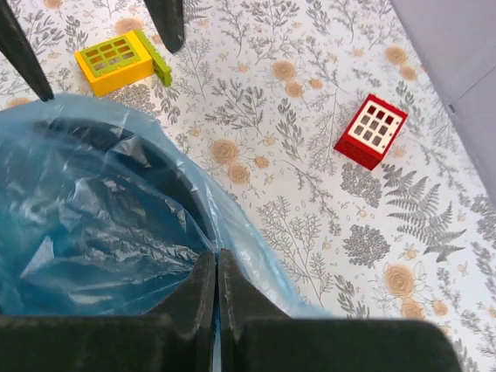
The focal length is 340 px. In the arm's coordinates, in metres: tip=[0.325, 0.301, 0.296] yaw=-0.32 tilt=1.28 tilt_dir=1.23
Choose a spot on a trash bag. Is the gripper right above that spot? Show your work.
Trash bag: at (84, 214)
Spot straight below the gripper: (202, 323)
Error right in the image ≈ -0.067 m
Error up in the image ≈ 0.026 m
Image right, in the arm's axes = (cos(yaw), sin(yaw)) = (cos(-0.32), sin(-0.32)) = (0.949, -0.315)
Image up, in the arm's axes = (-sin(yaw), cos(yaw)) = (0.315, 0.949)
Move = error right × image right + error up × image up = -0.067 × (0.949, -0.315) + 0.026 × (0.315, 0.949) = (-0.055, 0.046) m
Goal = tip + move = (0.325, 0.301) + (-0.055, 0.046) = (0.270, 0.347) m
Distance to move = √((-0.055)² + 0.046²) = 0.072 m
Lined up (within 0.02 m)? 0.072 ≥ 0.02, so no
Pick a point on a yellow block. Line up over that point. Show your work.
Yellow block: at (138, 70)
Spot straight below the gripper: (202, 323)
Error right in the image ≈ -0.104 m
Error up in the image ≈ 0.354 m
Image right, in the arm's axes = (cos(yaw), sin(yaw)) = (cos(-0.32), sin(-0.32)) = (0.949, -0.315)
Image up, in the arm's axes = (-sin(yaw), cos(yaw)) = (0.315, 0.949)
Move = error right × image right + error up × image up = -0.104 × (0.949, -0.315) + 0.354 × (0.315, 0.949) = (0.013, 0.369) m
Goal = tip + move = (0.325, 0.301) + (0.013, 0.369) = (0.338, 0.670) m
Distance to move = √(0.013² + 0.369²) = 0.369 m
Lined up before the move (within 0.02 m)? 0.369 ≥ 0.02, so no
